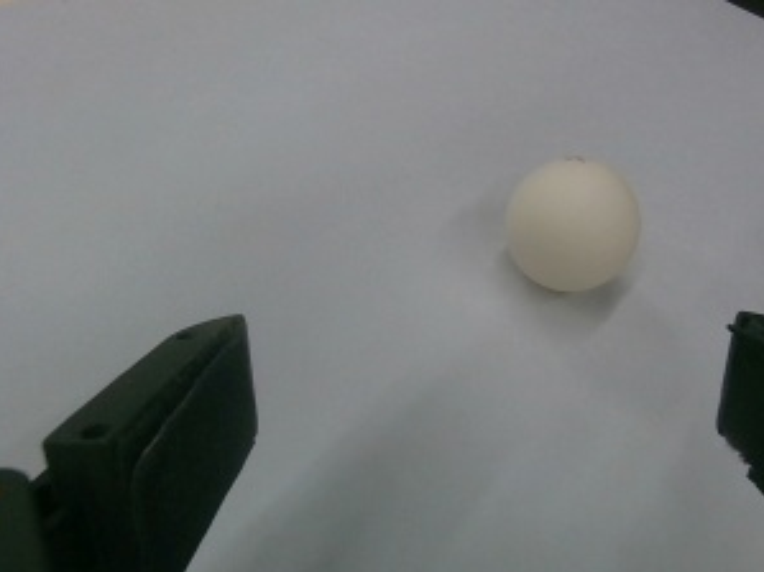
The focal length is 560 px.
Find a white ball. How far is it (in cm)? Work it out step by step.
Location: (573, 213)
Edges: (509, 224), (640, 224)
Size in the image = 640 − 509 = 131 px
Physical size ≈ 3.7 cm
Depth = focal length × physical size / size in the image = 560 × 3.7 / 131 = 15.8 cm
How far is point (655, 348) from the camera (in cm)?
17.1
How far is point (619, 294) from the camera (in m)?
0.182
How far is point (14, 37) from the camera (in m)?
0.215
